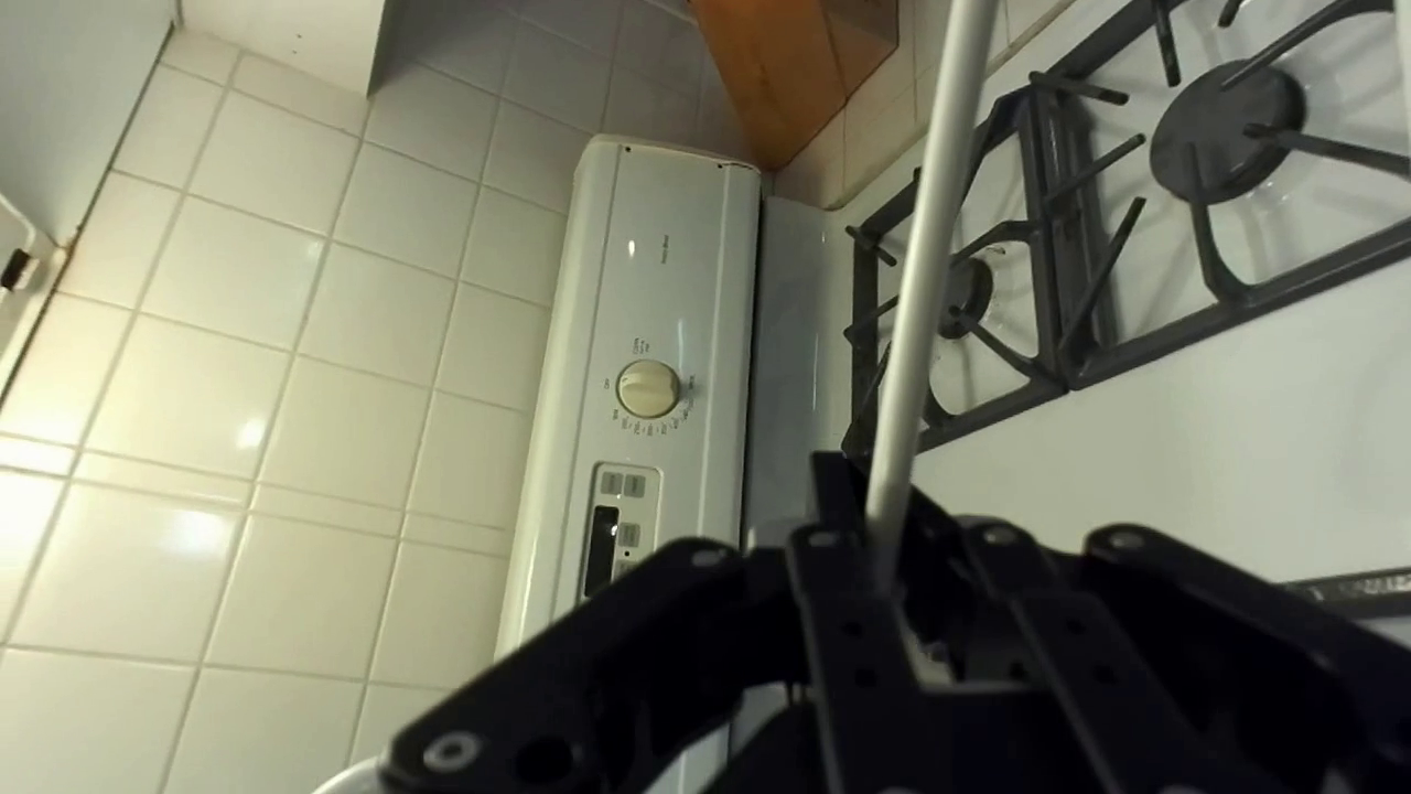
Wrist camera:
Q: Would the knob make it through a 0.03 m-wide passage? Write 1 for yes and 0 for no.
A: 0
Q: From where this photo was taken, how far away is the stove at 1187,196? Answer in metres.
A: 0.469 m
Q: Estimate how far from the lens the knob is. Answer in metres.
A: 0.671 m
